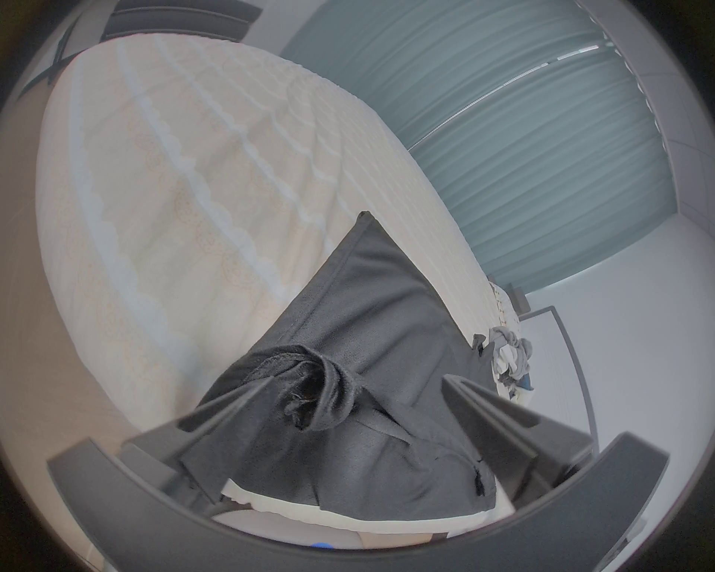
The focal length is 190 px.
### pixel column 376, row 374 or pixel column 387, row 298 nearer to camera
pixel column 376, row 374

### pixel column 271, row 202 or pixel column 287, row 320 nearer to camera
pixel column 287, row 320

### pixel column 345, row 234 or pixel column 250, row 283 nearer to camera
pixel column 250, row 283

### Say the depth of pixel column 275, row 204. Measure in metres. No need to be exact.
0.16 m

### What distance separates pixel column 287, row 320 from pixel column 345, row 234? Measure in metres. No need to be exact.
0.13 m

